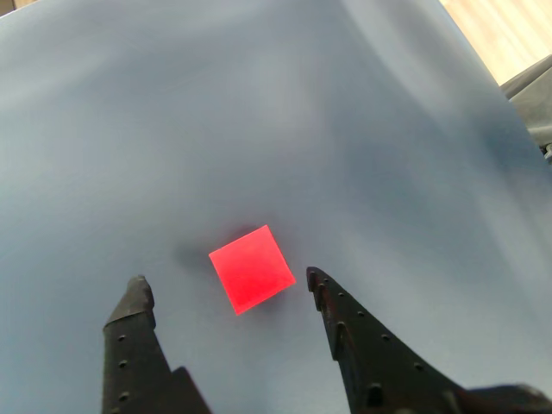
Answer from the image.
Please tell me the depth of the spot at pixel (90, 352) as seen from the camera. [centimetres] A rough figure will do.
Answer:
14 cm.
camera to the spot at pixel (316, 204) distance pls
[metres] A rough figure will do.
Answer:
0.17 m.
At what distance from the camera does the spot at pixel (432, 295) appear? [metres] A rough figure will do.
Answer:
0.16 m.
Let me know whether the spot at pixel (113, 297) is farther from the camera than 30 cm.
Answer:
No.
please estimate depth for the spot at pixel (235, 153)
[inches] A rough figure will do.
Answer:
7 in.
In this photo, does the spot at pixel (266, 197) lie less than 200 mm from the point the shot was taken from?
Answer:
Yes.
